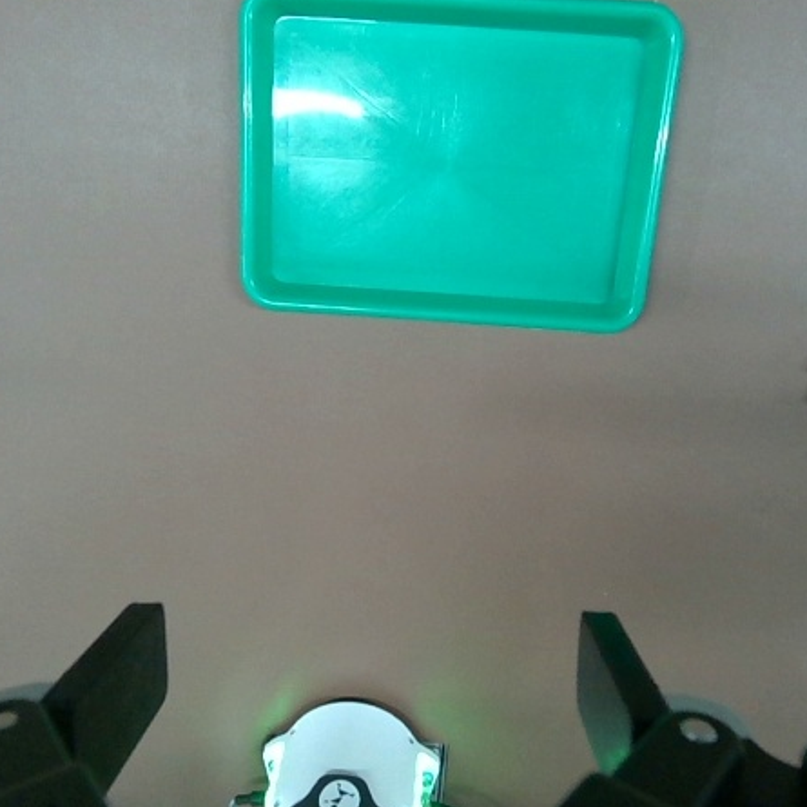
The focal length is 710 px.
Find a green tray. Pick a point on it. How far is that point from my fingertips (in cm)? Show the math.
Where the fingertips would meet: pixel (373, 652), depth ≈ 16.4 cm
Green tray: pixel (454, 151), depth ≈ 57.8 cm
Forward = object depth - fingertip depth = 57.8 - 16.4 = 41.4 cm
Right of the fingertips ≈ 4.1 cm
Down from the fingertips ≈ -25.6 cm
Distance = √(forward² + right² + down²) = √(41.4² + 4.1² + (-25.6)²) = 48.8 cm
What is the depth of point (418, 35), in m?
0.553
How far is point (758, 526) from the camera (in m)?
0.669
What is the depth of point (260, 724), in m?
0.752
